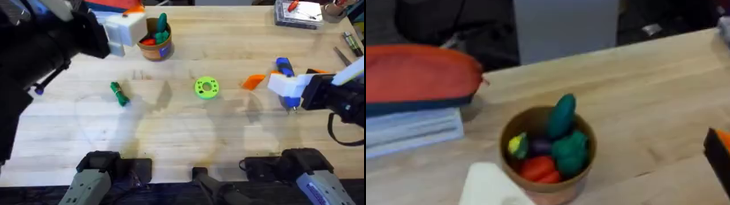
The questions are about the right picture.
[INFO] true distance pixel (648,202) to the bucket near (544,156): 18.7 cm
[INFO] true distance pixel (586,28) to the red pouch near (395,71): 144.1 cm
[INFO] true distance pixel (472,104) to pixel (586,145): 25.7 cm
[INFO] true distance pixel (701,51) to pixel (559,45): 108.1 cm
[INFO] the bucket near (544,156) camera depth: 48.1 cm
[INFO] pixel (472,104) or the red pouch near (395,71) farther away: pixel (472,104)
